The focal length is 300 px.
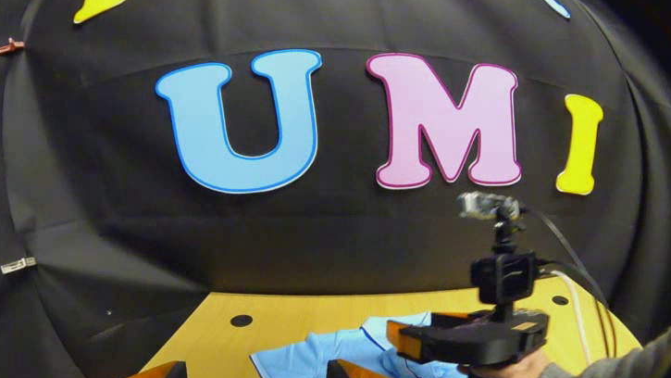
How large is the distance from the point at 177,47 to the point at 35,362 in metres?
0.932

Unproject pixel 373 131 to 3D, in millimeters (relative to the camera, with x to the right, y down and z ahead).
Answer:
(79, -130, 579)

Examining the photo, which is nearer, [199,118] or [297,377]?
[297,377]

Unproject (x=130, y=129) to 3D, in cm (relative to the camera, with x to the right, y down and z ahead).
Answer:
(-43.4, -17.0, 53.0)

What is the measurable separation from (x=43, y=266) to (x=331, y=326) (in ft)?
2.417

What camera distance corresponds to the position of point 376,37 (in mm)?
538

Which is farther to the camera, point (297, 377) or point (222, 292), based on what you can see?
point (222, 292)

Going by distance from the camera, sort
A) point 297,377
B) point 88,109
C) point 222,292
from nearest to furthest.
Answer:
point 297,377 → point 88,109 → point 222,292

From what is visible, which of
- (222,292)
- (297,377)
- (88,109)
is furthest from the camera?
(222,292)

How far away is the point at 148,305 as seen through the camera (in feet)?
2.008

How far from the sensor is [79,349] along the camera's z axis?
44.2 centimetres

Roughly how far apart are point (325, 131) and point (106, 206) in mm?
554

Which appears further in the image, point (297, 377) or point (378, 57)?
point (378, 57)

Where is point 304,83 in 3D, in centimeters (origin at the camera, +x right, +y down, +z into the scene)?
(-4.9, -23.4, 54.7)

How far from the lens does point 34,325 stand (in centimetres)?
35.3

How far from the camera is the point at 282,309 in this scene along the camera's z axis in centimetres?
65.6

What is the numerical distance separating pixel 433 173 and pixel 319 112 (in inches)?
10.67

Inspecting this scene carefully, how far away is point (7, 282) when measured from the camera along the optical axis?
1.054 ft

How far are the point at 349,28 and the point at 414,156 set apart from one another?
32.2cm

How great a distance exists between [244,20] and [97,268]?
0.753 metres

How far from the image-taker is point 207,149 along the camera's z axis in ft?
1.828

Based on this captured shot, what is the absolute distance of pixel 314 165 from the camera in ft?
1.925

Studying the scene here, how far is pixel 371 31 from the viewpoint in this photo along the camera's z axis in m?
0.535
